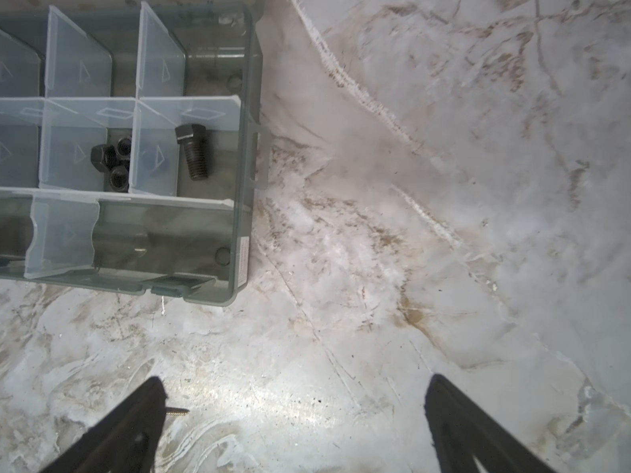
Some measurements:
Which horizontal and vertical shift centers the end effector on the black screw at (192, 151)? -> left: 82 millimeters; up: 47 millimeters
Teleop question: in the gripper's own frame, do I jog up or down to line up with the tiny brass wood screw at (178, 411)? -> down
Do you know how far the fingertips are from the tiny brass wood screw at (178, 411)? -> 203 millimeters
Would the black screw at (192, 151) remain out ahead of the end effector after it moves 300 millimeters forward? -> nope
